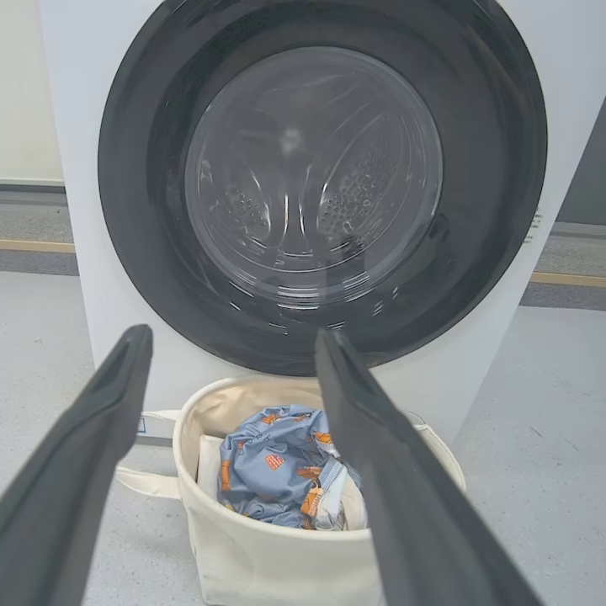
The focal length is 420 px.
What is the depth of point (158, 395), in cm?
67.4
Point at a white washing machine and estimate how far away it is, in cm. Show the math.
Pixel: (321, 146)
Edge pixels: (71, 220), (553, 220)
Apparent span = 553 − 71 = 482 px
Physical span ≈ 59.5 cm
Distance = focal length × physical span ÷ apparent span = 420 × 59.5 ÷ 482 = 51.8 cm
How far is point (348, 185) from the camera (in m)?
0.499
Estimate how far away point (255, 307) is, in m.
0.561
